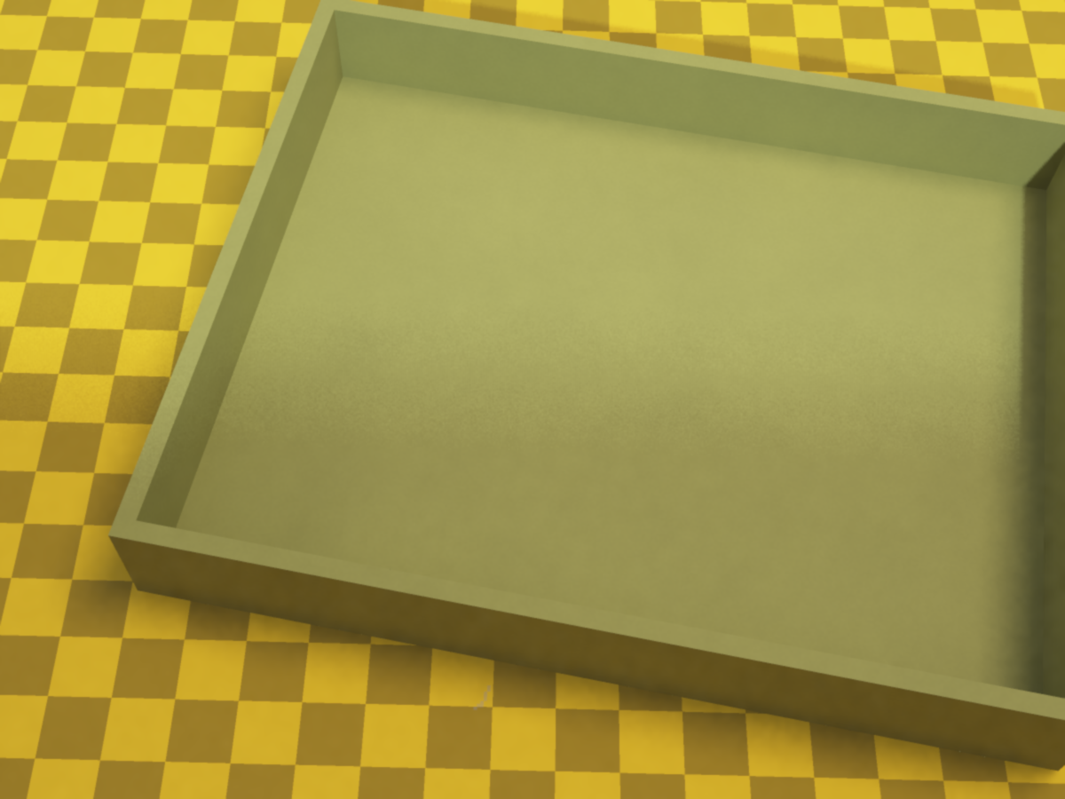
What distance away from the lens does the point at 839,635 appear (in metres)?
0.284

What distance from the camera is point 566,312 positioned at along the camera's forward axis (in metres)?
0.325

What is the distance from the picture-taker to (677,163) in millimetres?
349

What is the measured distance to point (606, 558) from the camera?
0.292 m

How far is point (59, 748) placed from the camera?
0.272 metres

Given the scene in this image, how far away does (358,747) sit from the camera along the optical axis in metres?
0.273

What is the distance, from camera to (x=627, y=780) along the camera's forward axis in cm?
27.1

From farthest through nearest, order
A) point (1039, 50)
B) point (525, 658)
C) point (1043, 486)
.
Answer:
1. point (1039, 50)
2. point (1043, 486)
3. point (525, 658)

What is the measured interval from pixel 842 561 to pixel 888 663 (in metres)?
0.023

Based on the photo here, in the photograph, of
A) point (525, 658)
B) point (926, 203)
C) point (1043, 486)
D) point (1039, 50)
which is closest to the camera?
point (525, 658)

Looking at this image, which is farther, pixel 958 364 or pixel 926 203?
pixel 926 203

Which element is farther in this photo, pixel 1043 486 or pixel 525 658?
pixel 1043 486

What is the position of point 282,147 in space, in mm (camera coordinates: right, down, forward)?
(-57, -57, 321)

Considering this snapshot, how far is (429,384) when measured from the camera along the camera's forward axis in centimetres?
31.4

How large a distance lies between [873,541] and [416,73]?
16.2cm

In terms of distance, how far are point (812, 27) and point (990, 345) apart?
109 millimetres

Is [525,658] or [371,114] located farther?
[371,114]

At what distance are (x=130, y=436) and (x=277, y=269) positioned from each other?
2.05 inches

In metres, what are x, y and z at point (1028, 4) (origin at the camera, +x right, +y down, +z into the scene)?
(0.135, -0.108, 0.386)

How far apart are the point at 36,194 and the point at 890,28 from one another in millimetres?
226

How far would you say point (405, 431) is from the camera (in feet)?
1.008

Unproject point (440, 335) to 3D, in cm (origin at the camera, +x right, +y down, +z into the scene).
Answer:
(-2.1, -1.5, 32.1)

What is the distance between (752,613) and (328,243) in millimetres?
132
